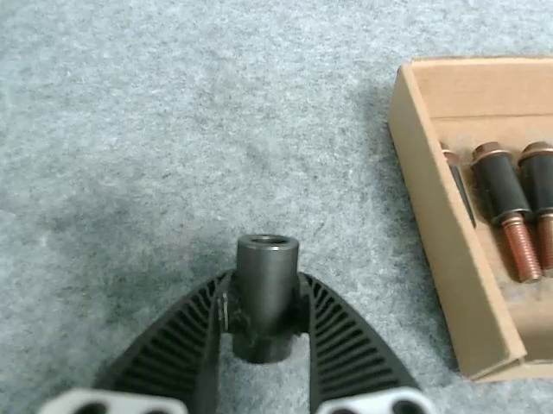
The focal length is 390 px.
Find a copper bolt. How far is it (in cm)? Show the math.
Pixel: (513, 224)
Edge pixels: (511, 215), (533, 282)
Size in the image = √((533 − 511)² + (282 − 215)²) = 71 px
Real size ≈ 3.2 cm
Depth = focal length × real size / size in the image = 390 × 3.2 / 71 = 17.6 cm
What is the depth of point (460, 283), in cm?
15.2
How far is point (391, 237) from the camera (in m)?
0.193
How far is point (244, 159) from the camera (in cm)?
21.7
